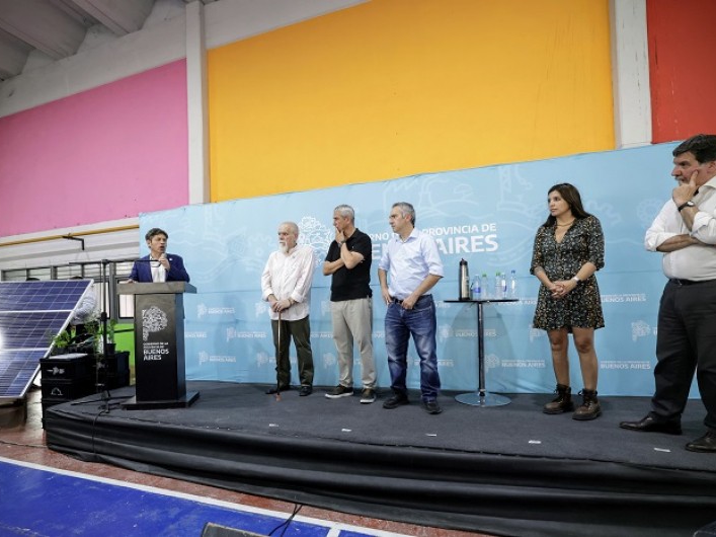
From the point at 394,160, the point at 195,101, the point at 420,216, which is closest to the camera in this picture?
the point at 420,216

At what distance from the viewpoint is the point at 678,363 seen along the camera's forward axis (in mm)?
2026

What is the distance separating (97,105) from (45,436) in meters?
5.11

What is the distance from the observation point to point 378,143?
450 cm

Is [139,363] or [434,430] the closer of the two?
[434,430]

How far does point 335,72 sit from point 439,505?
4.55m

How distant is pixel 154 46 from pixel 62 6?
176 centimetres

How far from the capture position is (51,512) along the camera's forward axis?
209 cm

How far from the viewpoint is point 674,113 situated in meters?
3.58

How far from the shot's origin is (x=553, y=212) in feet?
8.41

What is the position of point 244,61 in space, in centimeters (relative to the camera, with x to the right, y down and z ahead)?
(-151, -275, 516)

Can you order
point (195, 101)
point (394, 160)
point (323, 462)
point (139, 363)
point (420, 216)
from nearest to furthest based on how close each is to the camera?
point (323, 462) < point (139, 363) < point (420, 216) < point (394, 160) < point (195, 101)

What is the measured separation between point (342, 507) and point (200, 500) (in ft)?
2.69

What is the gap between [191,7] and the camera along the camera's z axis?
530 centimetres

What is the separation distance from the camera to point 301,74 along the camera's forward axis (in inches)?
192

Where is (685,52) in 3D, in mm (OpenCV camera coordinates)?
(2970, -1964, 3579)

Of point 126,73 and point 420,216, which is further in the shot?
point 126,73

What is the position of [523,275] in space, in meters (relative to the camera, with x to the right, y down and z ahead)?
(1.40, 0.06, 3.33)

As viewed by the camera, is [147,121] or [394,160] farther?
[147,121]

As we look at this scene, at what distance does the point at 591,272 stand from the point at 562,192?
537 millimetres

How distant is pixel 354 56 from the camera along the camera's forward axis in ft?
15.2

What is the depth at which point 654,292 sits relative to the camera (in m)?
3.07

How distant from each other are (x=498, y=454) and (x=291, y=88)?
4651 mm
